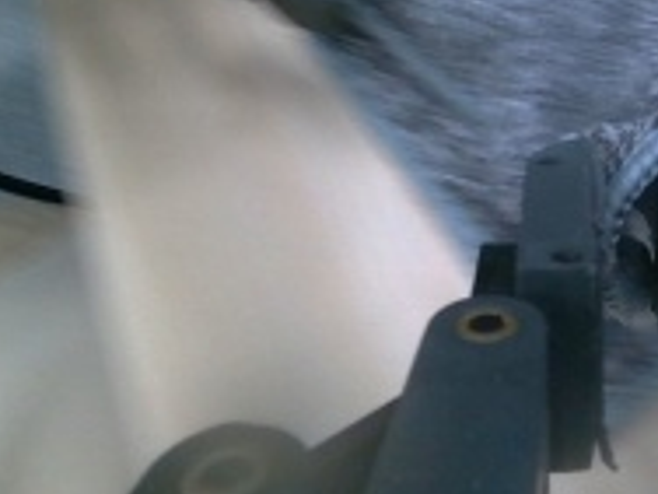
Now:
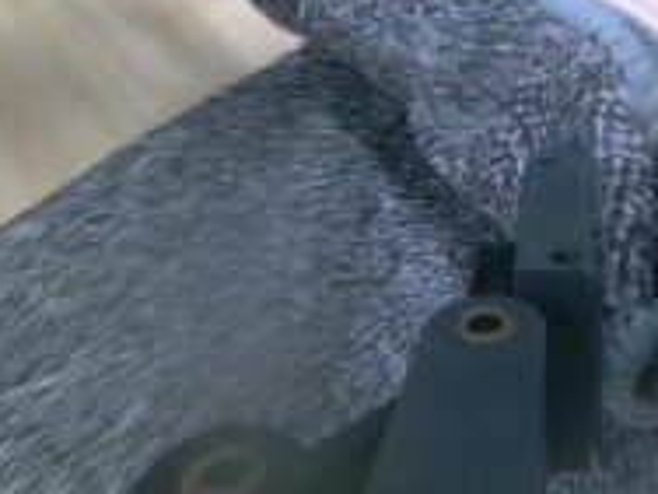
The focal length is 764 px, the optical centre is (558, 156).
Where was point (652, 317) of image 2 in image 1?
moved
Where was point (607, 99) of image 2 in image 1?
moved
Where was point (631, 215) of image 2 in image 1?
moved
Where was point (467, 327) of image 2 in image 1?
on the gripper
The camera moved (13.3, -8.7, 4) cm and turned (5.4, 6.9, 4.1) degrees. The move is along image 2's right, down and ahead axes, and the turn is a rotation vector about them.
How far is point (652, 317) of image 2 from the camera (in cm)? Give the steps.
In image 1: it moved, so can't triangulate
Depth ≈ 9.2 cm
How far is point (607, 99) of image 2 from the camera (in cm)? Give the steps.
In image 1: it moved, so can't triangulate
Depth ≈ 10.2 cm
